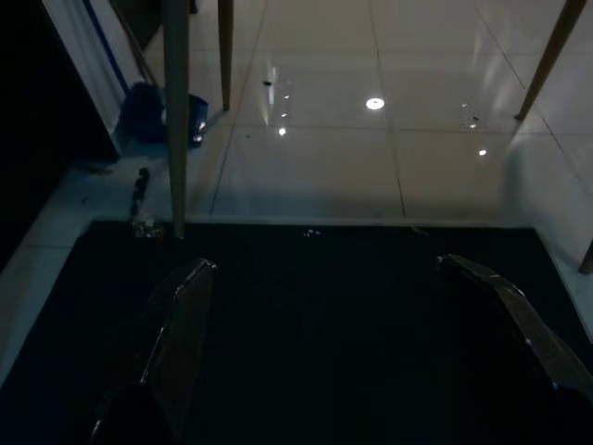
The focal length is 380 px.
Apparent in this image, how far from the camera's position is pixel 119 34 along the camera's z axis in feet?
3.990

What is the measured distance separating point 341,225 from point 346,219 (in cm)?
3.0

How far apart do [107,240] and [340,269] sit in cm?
63.7

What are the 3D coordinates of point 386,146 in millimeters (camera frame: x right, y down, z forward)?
(285, -252, 1281)

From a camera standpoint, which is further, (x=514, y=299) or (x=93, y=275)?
(x=93, y=275)

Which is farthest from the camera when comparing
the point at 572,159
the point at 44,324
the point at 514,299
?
the point at 572,159

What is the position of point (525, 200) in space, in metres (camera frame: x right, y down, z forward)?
(0.660, -0.060, 1.123)

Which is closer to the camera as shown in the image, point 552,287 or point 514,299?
point 514,299

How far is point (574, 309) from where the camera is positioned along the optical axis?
35.84 inches

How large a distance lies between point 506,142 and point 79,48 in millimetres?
1333

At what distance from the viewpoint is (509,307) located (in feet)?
0.259

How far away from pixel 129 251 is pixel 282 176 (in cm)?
48.9

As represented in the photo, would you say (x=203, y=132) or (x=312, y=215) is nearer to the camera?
(x=312, y=215)

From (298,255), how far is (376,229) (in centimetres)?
23.1

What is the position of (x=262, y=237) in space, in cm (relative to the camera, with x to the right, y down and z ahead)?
(-10.6, 4.5, 103.9)

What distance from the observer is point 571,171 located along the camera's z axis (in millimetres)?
1202

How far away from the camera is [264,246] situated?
1.023m

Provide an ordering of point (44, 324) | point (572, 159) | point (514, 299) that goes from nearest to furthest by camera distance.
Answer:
point (514, 299) < point (44, 324) < point (572, 159)

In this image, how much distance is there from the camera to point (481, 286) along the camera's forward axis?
0.087 m

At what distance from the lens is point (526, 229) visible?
1.054 metres

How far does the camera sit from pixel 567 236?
1042 mm

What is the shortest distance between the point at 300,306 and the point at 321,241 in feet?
0.647

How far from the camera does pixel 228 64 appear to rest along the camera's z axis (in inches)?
48.72
